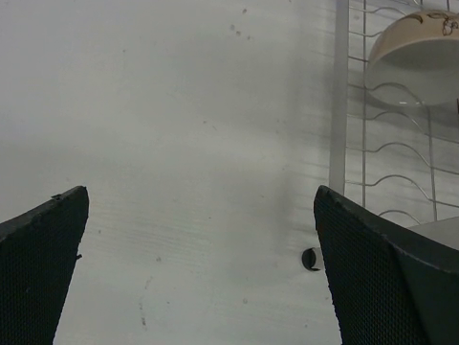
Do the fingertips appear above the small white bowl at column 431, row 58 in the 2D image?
no
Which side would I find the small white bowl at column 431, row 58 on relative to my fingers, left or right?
right
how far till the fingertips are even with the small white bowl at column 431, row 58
approximately 22.8 centimetres
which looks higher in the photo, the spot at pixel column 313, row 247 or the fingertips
the fingertips
